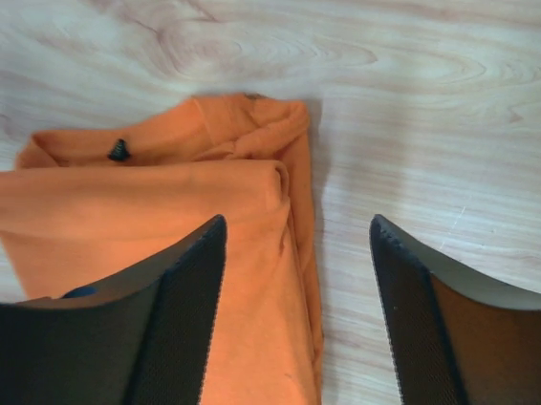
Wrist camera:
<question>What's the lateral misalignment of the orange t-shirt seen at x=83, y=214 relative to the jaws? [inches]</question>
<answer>Left 5.3 inches.</answer>
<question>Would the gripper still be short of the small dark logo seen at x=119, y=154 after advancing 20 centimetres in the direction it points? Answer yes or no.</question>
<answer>No.</answer>
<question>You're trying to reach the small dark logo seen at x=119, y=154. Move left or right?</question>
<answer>Left.</answer>
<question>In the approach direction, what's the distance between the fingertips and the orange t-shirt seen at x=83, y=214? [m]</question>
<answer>0.049 metres.</answer>
